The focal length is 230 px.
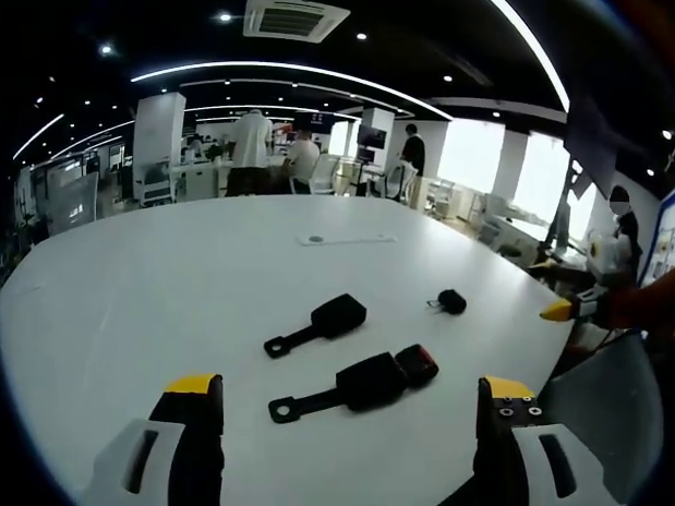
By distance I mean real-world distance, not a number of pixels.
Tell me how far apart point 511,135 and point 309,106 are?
5.46 m

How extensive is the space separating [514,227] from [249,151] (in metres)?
3.04

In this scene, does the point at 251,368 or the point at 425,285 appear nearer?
the point at 251,368

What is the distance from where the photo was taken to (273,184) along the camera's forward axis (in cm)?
283.4

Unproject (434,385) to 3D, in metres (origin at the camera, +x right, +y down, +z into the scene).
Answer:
(0.128, 0.174, 0.250)

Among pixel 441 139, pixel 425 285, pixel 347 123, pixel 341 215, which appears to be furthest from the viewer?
pixel 347 123

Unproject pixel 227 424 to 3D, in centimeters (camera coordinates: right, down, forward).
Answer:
(-12.0, 17.7, 17.3)

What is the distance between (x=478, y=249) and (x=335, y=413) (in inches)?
32.50

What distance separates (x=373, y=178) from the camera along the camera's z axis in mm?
3499

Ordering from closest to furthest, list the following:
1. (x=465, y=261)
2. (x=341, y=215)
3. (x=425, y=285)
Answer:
1. (x=425, y=285)
2. (x=465, y=261)
3. (x=341, y=215)

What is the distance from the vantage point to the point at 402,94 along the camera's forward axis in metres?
4.21

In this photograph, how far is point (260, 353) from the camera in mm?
273

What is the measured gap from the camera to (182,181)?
263.0cm

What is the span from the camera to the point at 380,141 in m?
3.57

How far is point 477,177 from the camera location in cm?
437.9

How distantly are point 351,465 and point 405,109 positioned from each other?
6.76m

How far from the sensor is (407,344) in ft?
1.05

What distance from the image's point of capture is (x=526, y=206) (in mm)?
3497

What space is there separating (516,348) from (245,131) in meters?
2.92

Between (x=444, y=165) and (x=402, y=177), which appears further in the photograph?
(x=444, y=165)

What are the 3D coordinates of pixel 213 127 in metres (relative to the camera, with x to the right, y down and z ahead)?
(-3.552, -3.633, 5.189)

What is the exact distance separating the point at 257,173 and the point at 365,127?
199.0cm

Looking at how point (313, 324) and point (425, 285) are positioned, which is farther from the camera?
point (425, 285)
